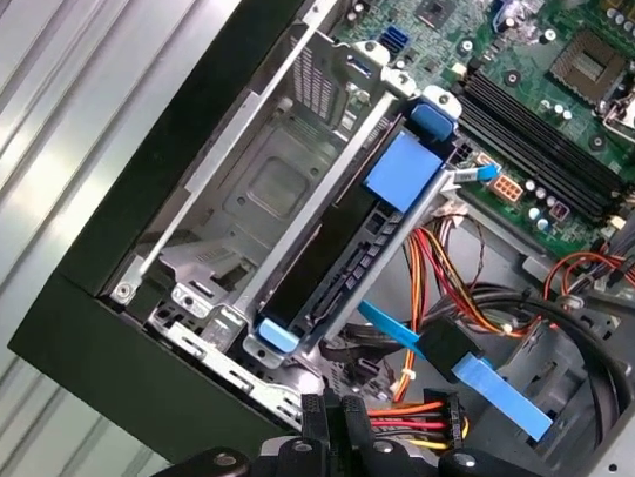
How far back from the lens is the metal drive cage at <265, 182>? A rough figure will do.

0.34 m, roughly.

the depth at the disk at <336, 266>? A rough figure will do.

That's 0.19 m.

how far away is the point at <149, 317> from the camera in this shot
A rough figure will do.

Depth: 0.18 m.

Guess how far the point at <299, 108> is from the lens. A rough figure will do.

Close to 0.33 m.

